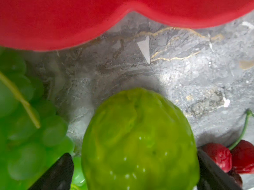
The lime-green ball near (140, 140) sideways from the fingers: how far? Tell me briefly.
Best guess: 0.4cm right.
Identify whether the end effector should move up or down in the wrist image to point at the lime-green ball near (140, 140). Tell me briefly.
Should be up.
